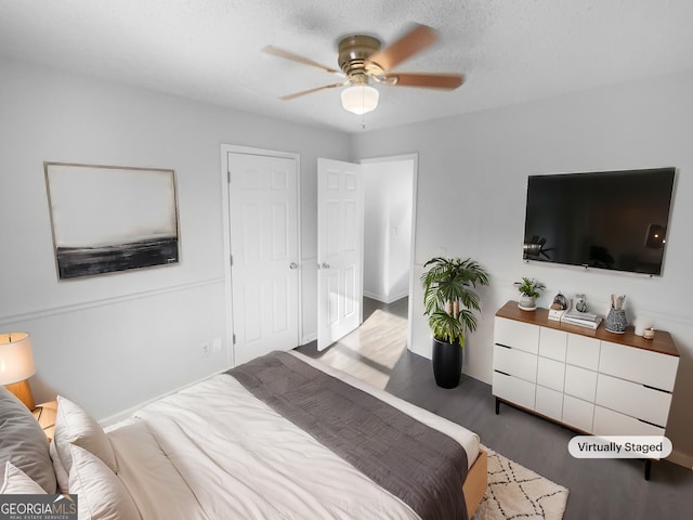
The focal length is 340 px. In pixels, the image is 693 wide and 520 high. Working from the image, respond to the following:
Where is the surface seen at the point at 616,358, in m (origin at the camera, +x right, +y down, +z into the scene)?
(1.70, 0.62, 2.13)

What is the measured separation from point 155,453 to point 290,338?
230 cm

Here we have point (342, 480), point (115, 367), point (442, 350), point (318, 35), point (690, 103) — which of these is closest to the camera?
point (342, 480)

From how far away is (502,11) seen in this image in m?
1.44

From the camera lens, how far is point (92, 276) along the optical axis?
2326 millimetres

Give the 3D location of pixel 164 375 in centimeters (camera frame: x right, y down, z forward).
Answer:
(-149, 94, 277)

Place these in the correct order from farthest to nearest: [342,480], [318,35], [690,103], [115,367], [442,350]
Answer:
1. [442,350]
2. [115,367]
3. [690,103]
4. [318,35]
5. [342,480]

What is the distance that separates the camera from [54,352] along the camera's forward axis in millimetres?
2217

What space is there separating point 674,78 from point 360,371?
10.3ft

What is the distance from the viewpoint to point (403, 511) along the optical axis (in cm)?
122

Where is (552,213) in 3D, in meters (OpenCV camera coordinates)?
(1.57, -0.35, 2.58)

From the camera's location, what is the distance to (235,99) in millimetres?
2678

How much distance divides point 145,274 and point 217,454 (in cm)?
165

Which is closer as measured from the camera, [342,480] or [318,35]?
[342,480]

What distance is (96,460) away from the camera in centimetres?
116

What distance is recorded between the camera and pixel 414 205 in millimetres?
3471

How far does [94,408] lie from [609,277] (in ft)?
12.4

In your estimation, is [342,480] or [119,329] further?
[119,329]

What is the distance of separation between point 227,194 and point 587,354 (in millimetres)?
3012

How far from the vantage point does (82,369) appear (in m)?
2.34

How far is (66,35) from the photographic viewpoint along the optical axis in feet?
5.49

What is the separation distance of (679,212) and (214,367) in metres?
3.68

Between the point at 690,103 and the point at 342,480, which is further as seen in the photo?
the point at 690,103
